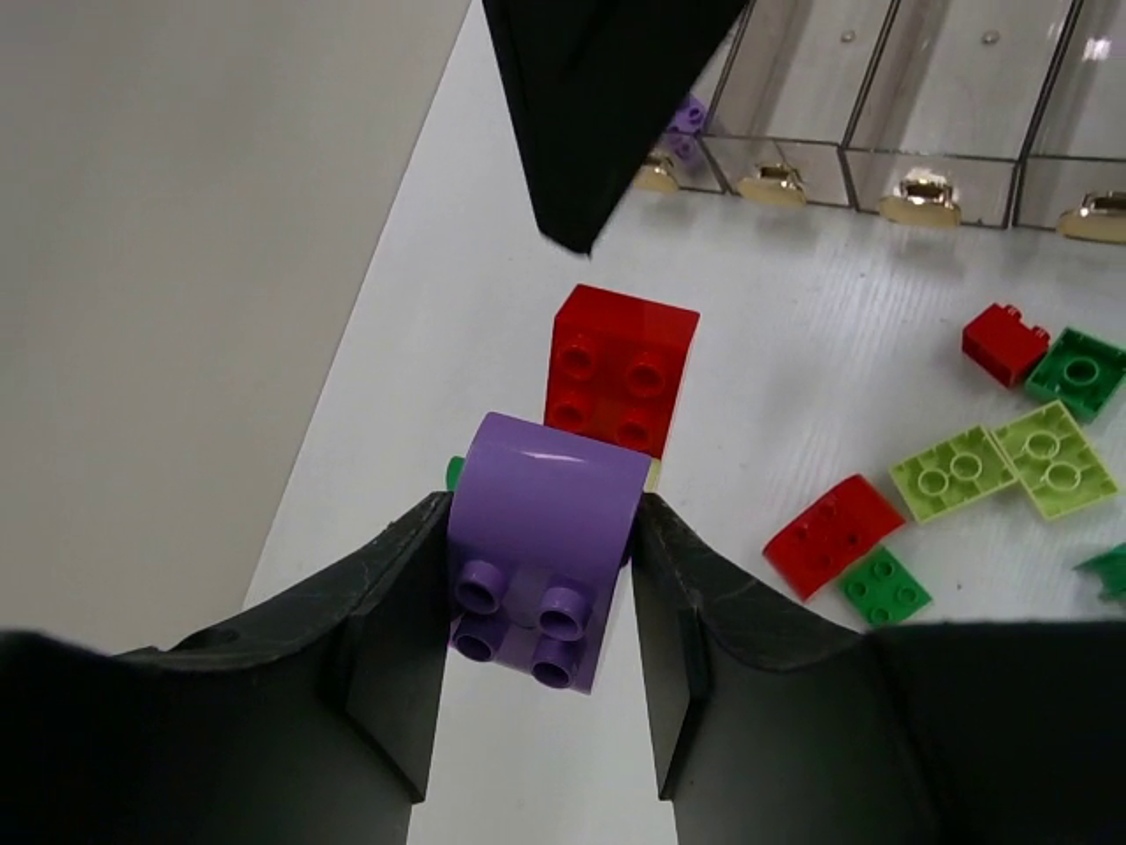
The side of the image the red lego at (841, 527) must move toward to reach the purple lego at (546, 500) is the left.
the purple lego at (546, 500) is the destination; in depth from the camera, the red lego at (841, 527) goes closer
